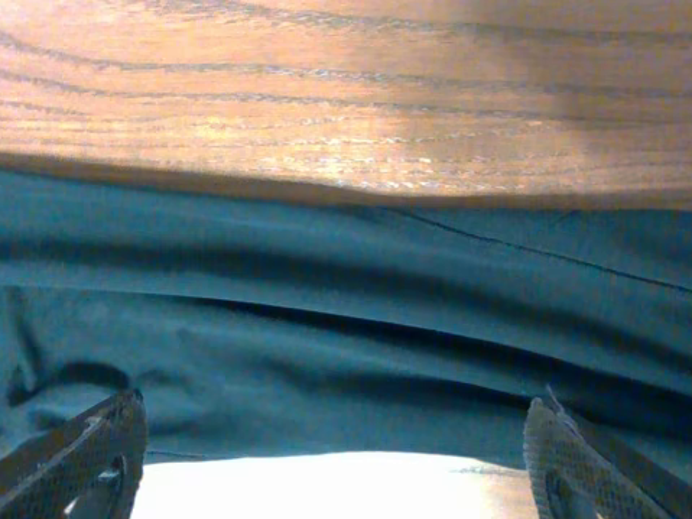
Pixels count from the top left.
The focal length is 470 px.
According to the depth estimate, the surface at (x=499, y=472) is 19.1 centimetres from the camera.
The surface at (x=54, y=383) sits 23.5 centimetres from the camera.
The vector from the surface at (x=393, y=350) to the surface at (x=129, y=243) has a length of 12.9 centimetres.
